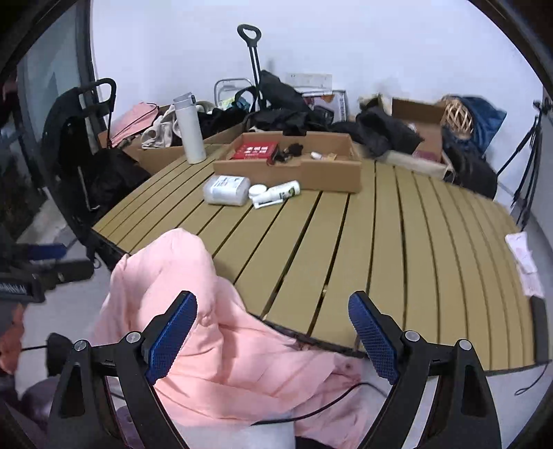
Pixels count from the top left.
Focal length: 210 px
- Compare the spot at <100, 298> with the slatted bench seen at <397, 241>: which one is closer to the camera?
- The closer one is the slatted bench seen at <397, 241>.
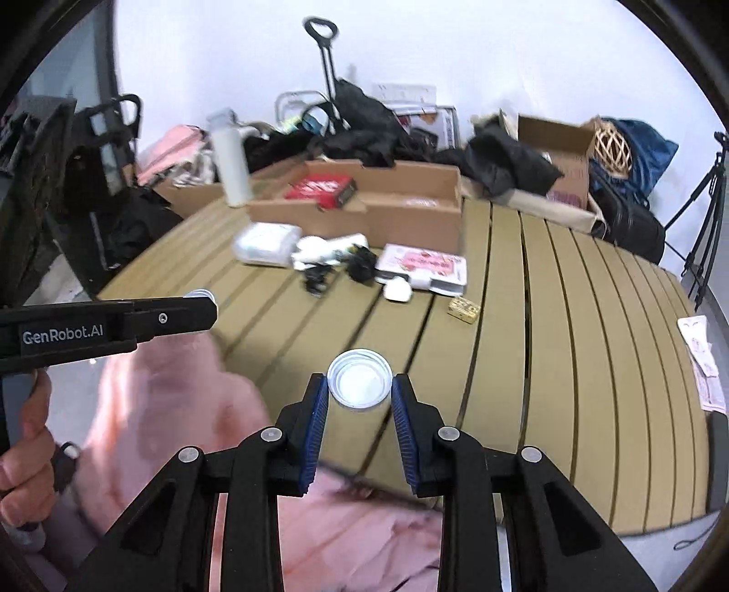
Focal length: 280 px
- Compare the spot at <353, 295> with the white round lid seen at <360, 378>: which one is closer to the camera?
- The closer one is the white round lid seen at <360, 378>.
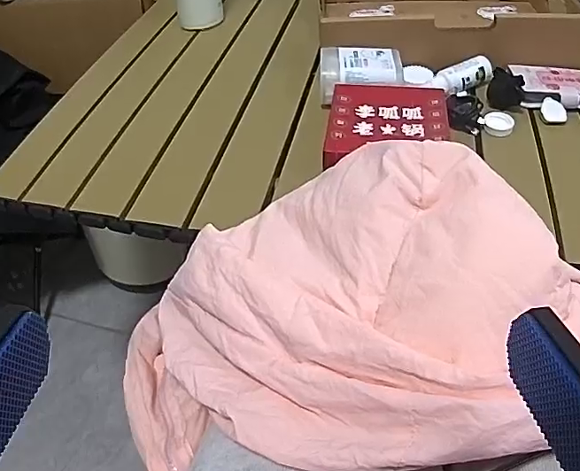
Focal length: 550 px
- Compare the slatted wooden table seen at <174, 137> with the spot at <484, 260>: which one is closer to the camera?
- The closer one is the spot at <484, 260>.
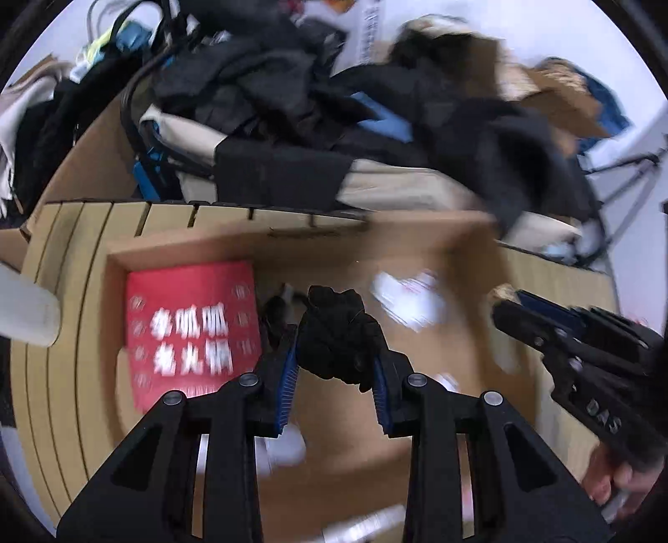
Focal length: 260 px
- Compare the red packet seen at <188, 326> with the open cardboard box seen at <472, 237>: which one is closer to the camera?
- The closer one is the red packet.
